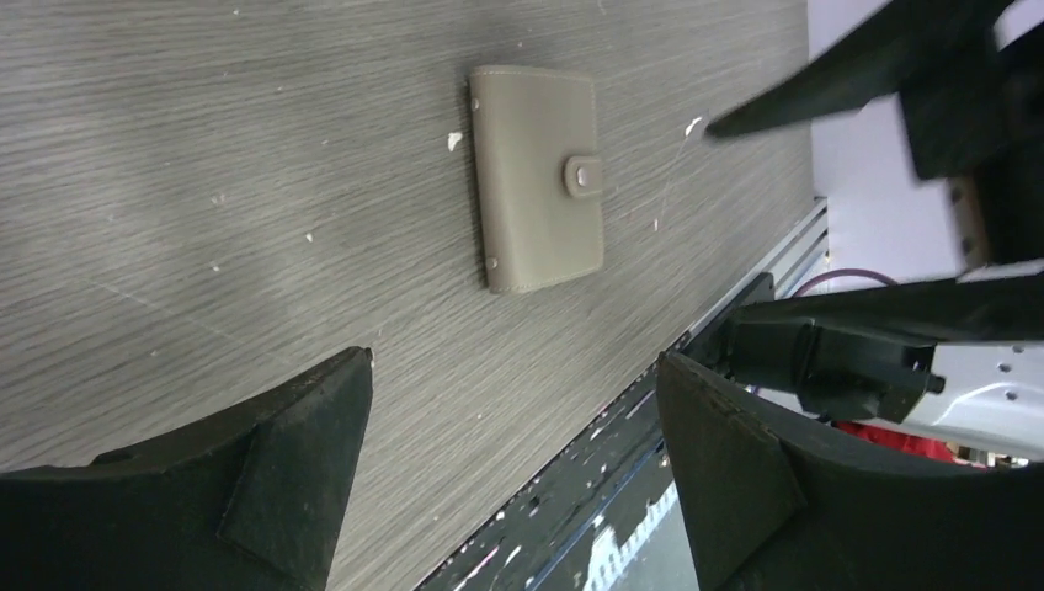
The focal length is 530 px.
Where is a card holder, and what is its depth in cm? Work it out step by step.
Position in the image: (542, 179)
Opposite edges: (530, 68), (551, 285)
Size in pixels = sqrt((551 - 530)^2 + (285 - 68)^2) = 218 px
Physical size ≈ 10.3 cm
Depth = focal length * physical size / size in pixels = 530 * 10.3 / 218 = 25.0 cm
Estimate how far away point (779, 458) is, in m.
0.080
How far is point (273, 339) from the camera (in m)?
0.195
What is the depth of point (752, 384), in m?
0.444
